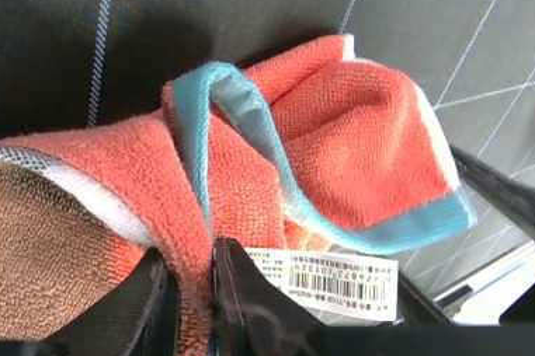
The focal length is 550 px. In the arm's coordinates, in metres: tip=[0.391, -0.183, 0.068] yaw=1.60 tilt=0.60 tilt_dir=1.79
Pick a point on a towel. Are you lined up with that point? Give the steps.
Towel: at (315, 149)
Where the gripper would land, going straight down: (105, 133)
Error right in the image ~ 0.057 m
Error up in the image ~ -0.006 m
Image right, in the arm's axes = (cos(yaw), sin(yaw)) = (cos(1.60), sin(1.60)) = (-0.029, 1.000)
Image up, in the arm's axes = (-sin(yaw), cos(yaw)) = (-1.000, -0.029)
Move = error right * image right + error up * image up = 0.057 * (-0.029, 1.000) + (-0.006) * (-1.000, -0.029) = (0.004, 0.057) m
New position = tip + move = (0.391, -0.183) + (0.004, 0.057) = (0.395, -0.126) m
Distance to move = sqrt(0.004**2 + 0.057**2) = 0.057 m
Lined up (within 0.02 m)? 0.057 >= 0.02, so no
